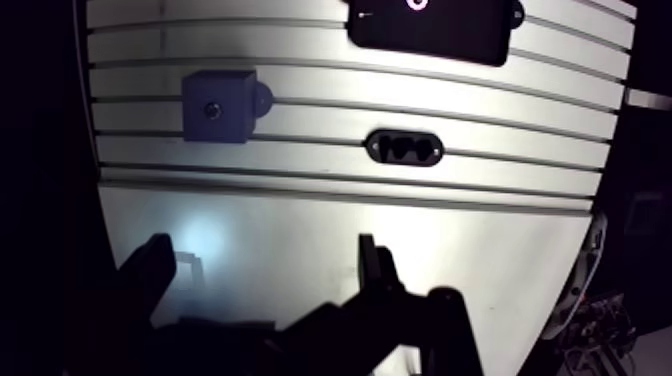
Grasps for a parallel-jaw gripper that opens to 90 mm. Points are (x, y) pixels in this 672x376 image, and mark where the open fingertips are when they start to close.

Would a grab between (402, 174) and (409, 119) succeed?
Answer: Yes

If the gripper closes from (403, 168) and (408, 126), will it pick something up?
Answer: Yes

